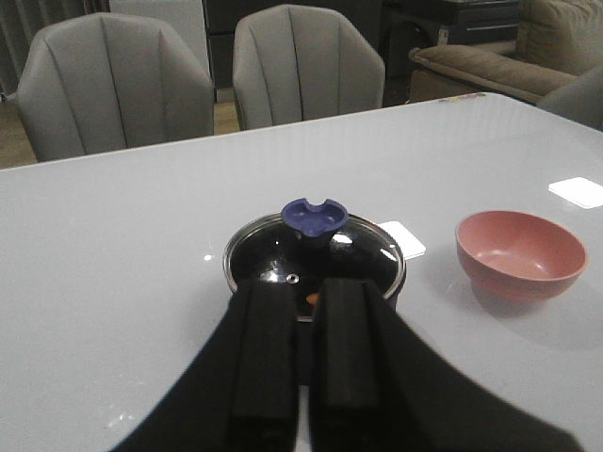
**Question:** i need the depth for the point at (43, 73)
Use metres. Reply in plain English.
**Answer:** Looking through the camera, the point at (43, 73) is about 1.076 metres away.

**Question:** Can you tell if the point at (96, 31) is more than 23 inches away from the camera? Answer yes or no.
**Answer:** Yes

